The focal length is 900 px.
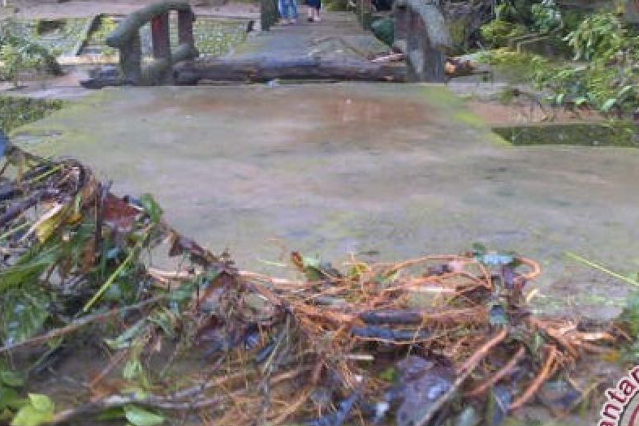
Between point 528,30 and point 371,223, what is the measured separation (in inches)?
335

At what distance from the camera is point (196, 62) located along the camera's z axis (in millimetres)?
9103

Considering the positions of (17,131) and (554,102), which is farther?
(554,102)

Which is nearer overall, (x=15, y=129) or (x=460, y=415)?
(x=460, y=415)

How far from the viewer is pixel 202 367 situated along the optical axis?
224cm

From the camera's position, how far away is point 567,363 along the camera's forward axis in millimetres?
2161

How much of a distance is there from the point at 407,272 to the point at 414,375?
91 centimetres

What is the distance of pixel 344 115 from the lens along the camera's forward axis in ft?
19.3

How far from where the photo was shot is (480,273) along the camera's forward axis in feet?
8.66

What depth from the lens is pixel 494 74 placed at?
8.73m

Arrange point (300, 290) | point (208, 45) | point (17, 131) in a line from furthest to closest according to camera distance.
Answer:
point (208, 45)
point (17, 131)
point (300, 290)

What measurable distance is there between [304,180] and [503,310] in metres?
2.11

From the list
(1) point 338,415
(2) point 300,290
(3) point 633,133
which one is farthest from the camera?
(3) point 633,133

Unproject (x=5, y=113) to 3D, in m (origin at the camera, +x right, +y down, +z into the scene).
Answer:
(-2.82, -0.90, 8.00)

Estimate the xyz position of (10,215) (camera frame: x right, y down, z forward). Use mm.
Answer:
(-663, 5, 1911)

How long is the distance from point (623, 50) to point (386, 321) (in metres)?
4.74

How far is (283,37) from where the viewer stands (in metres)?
11.6

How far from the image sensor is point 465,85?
7391 mm

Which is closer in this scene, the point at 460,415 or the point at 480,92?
the point at 460,415

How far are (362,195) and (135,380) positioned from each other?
193 centimetres

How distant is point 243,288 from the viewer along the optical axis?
85.3 inches

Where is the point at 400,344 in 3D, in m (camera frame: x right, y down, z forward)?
(0.19, 0.31, 2.13)

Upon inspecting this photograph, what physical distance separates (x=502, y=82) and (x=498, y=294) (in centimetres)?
629
